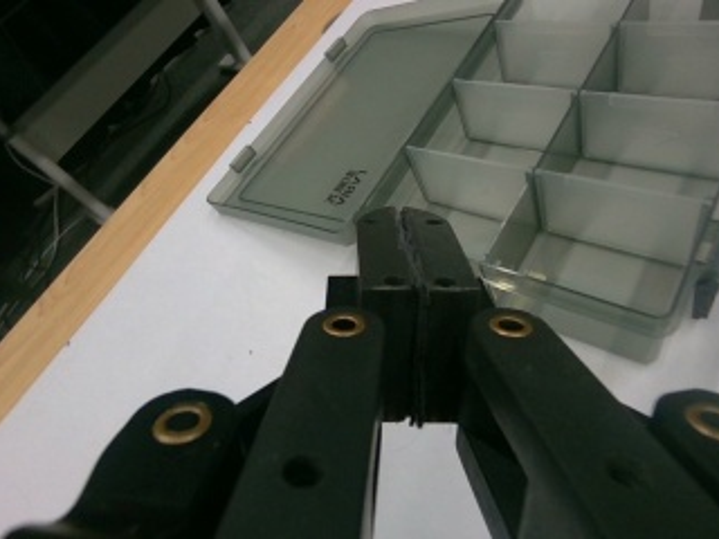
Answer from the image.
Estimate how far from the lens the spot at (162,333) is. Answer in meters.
roughly 0.287 m
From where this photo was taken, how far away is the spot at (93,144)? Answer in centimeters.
roughly 185.1 cm
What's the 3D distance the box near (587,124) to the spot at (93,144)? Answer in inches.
roughly 79.3 in
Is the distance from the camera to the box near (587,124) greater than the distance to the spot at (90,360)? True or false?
false
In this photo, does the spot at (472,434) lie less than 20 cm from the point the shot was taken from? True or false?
true
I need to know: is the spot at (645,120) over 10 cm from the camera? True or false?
true
